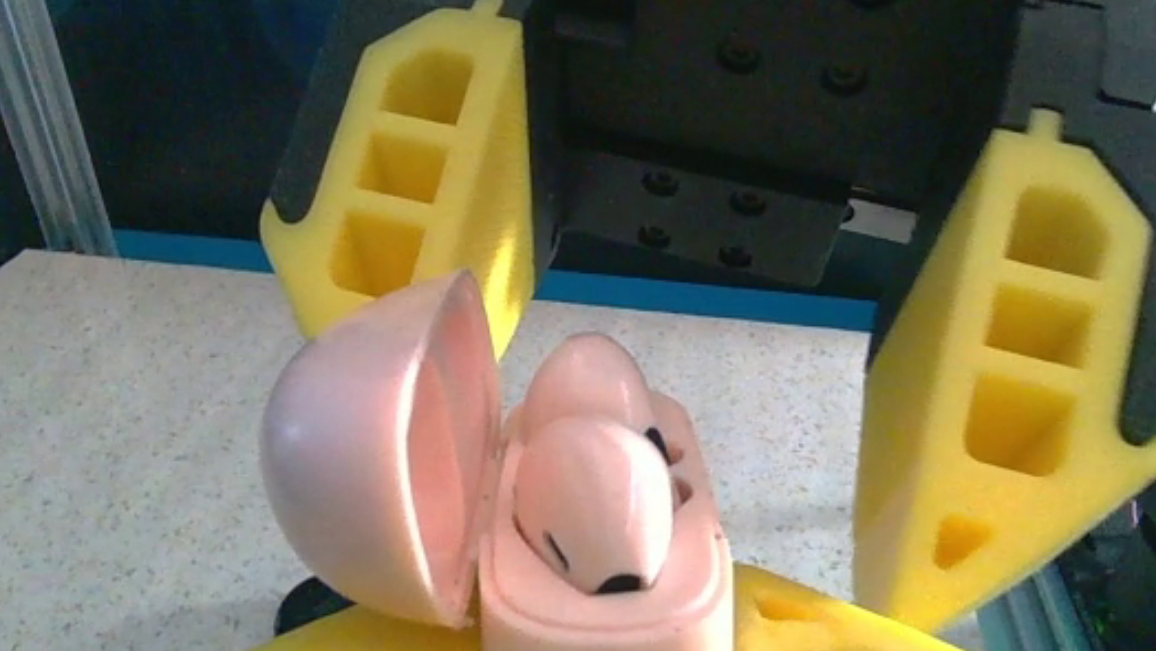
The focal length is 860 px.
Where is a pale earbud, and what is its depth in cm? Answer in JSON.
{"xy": [592, 493], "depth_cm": 6.6}
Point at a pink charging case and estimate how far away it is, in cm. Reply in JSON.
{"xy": [391, 460], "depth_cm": 5.9}
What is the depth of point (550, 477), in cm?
6.8
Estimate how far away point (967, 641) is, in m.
0.408
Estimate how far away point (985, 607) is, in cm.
44.0
